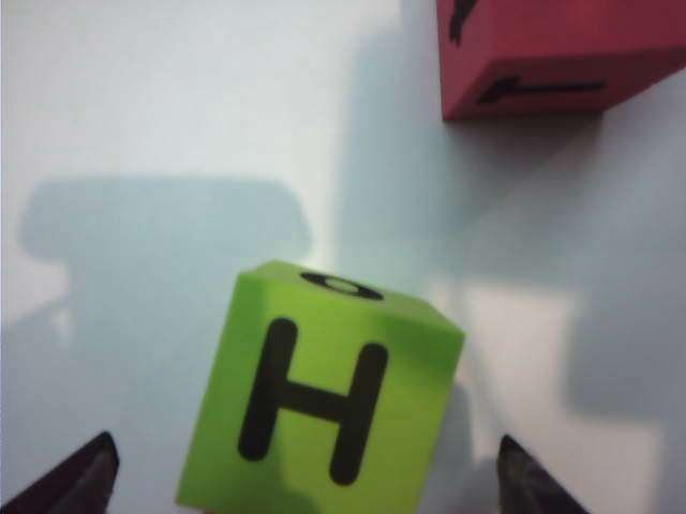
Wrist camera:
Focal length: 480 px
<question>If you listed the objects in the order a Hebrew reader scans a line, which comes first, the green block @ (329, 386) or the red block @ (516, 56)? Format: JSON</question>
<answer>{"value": "the red block"}</answer>
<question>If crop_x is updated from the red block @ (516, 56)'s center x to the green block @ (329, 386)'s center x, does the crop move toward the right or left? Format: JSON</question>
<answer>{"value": "left"}</answer>
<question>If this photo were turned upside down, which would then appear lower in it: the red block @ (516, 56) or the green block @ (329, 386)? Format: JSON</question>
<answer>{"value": "the red block"}</answer>
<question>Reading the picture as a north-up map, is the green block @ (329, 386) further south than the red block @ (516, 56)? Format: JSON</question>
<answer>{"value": "yes"}</answer>
